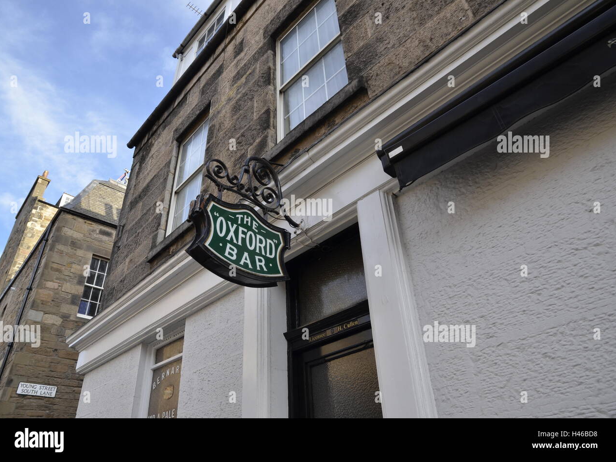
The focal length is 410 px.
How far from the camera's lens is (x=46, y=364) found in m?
10.4

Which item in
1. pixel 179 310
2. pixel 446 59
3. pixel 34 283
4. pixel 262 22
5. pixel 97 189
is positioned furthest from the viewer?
pixel 97 189

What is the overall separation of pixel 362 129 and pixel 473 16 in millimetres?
1269

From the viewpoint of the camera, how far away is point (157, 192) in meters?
7.16

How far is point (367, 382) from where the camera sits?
10.8 ft

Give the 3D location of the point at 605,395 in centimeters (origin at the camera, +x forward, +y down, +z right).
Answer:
(200, 80, 145)

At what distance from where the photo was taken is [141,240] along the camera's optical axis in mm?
6951

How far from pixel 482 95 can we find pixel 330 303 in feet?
7.30

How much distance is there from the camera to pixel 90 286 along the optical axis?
12.3 meters

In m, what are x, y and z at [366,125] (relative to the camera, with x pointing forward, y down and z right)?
(3.53, -0.92, 0.50)

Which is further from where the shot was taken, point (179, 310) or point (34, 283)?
point (34, 283)

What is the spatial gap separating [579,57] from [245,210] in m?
2.39

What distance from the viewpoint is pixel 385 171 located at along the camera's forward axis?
3.11 metres

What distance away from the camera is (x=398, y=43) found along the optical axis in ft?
12.7

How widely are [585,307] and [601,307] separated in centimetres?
7

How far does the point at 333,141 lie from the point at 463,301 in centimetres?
183

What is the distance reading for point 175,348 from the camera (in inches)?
217

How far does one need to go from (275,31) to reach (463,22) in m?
3.23

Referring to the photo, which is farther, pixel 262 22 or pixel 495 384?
pixel 262 22

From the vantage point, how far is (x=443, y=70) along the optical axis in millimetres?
3124

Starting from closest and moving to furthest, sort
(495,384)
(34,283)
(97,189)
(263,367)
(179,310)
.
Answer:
(495,384), (263,367), (179,310), (34,283), (97,189)

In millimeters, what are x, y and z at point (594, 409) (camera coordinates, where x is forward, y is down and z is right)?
(2007, 877, 1411)

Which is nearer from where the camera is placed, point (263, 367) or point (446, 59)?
point (446, 59)
